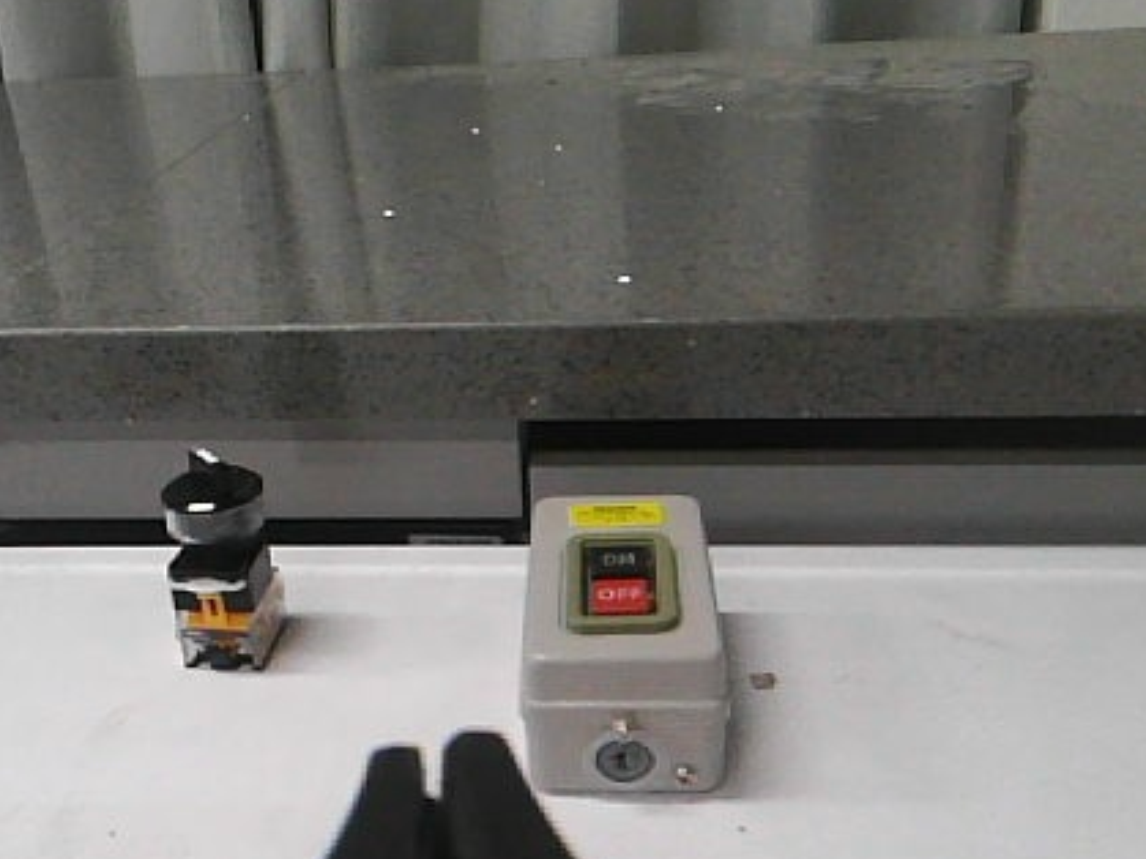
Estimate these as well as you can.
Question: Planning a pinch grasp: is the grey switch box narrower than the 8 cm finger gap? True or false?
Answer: True.

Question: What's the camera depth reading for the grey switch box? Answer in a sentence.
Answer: I'd estimate 38.1 cm.

